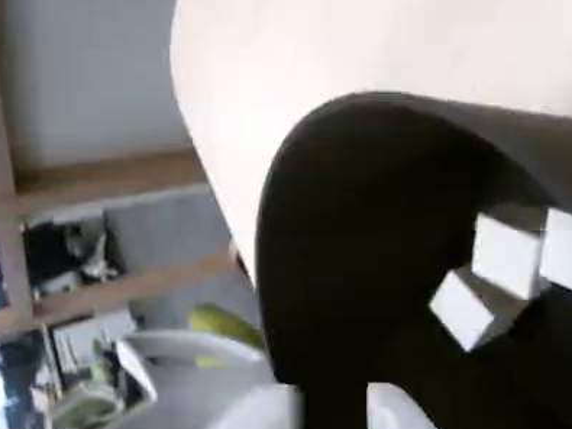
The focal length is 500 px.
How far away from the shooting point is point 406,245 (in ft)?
0.66

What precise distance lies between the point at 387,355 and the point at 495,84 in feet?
0.37

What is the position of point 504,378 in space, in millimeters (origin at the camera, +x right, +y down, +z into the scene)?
(84, 64, 203)

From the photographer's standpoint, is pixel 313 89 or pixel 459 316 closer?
pixel 459 316

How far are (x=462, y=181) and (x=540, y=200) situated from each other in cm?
2.6

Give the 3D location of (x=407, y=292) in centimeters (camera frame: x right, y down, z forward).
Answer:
(5.0, 3.2, 21.2)

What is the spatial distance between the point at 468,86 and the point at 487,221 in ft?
0.18

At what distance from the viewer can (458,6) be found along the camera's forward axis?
7.70 inches

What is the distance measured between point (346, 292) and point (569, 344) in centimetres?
7.8

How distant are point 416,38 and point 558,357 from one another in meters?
0.13

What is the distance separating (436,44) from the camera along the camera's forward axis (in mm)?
205

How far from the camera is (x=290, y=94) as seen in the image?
0.943 ft

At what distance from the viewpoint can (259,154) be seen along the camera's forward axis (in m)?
0.32

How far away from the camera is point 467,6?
193mm

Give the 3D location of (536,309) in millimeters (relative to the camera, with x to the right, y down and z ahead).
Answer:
(90, 34, 190)

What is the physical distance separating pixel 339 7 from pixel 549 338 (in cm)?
16.9

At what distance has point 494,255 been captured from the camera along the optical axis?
177mm

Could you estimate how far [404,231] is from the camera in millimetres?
199

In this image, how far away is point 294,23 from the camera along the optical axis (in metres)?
0.28
